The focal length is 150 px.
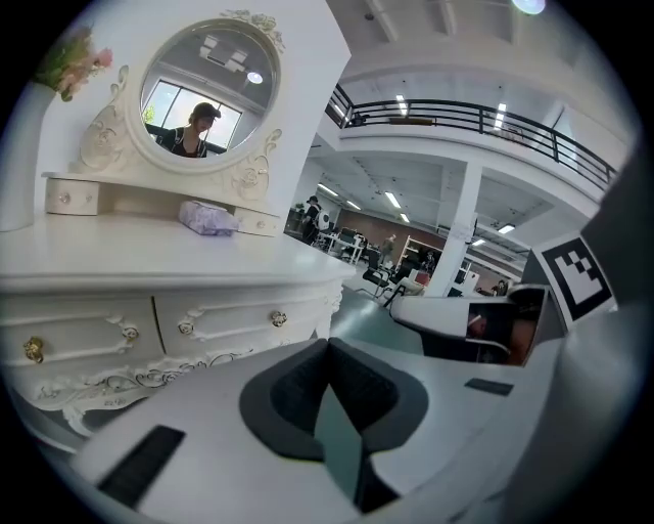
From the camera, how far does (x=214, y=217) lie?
302 millimetres

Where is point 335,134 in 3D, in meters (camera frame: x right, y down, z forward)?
(0.202, -2.347, 2.457)

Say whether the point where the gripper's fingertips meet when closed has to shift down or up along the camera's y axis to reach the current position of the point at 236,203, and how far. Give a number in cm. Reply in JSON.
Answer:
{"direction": "up", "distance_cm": 21.5}

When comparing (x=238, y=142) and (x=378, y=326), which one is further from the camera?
(x=378, y=326)

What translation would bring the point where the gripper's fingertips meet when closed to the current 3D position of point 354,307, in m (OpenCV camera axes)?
(0.402, 0.644, 1.989)

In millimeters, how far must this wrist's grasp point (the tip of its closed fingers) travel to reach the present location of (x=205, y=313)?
204

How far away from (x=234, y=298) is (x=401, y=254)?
16.184 feet

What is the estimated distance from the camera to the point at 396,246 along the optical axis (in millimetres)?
4535

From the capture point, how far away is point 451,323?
89 millimetres

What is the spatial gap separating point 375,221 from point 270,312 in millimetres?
5165

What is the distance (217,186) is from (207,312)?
0.435m

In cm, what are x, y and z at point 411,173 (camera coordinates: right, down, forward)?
(180.2, -177.4, 273.6)

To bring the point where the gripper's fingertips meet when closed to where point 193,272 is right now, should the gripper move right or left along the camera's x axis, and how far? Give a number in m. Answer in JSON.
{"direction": "left", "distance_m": 0.173}

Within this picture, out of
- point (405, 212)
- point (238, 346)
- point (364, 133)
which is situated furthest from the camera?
point (405, 212)

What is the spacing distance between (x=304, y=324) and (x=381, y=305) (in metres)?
2.362

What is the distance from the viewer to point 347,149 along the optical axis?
8.177 ft

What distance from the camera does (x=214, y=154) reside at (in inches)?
14.83

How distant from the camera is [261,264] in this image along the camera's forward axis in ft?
0.897

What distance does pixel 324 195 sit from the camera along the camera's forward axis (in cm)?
461.6

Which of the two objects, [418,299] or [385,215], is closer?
[418,299]

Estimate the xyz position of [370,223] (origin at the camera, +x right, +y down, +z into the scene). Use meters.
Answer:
(1.536, -1.176, 5.028)

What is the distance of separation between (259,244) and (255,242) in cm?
2.0

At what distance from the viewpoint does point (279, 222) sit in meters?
0.541

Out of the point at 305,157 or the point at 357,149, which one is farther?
the point at 357,149

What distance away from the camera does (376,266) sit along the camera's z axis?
123.45 inches

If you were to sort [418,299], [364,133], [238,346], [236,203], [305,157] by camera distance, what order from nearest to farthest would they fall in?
[418,299]
[238,346]
[236,203]
[305,157]
[364,133]

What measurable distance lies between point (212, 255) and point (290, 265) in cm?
15.3
